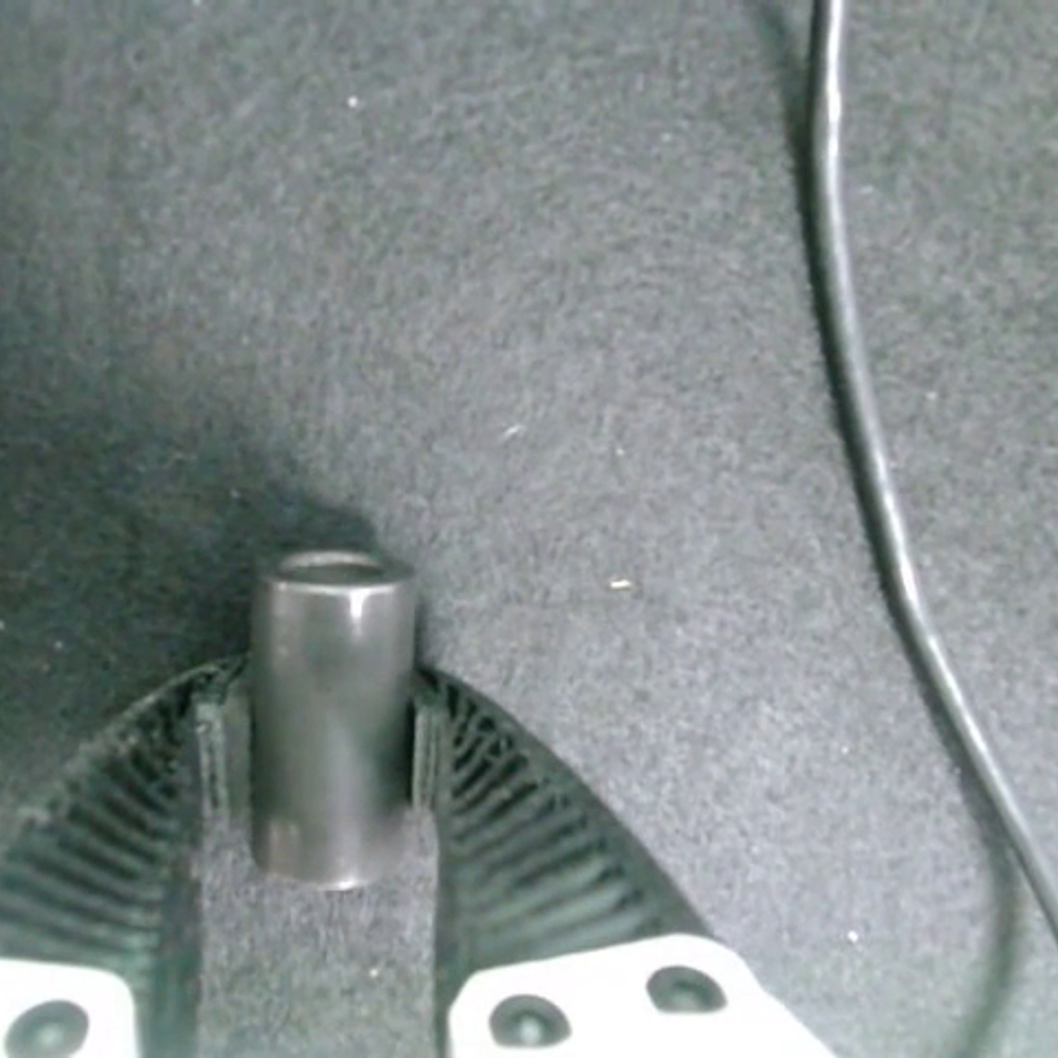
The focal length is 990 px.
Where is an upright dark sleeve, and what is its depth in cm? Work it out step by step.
Location: (336, 717)
Endpoints: (331, 552), (331, 889)
Size in pixels = 889 - 552 = 337 px
Physical size ≈ 3.9 cm
Depth = focal length * physical size / size in pixels = 990 * 3.9 / 337 = 11.5 cm
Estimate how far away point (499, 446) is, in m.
0.123
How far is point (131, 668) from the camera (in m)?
0.125
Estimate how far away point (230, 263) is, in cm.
11.7
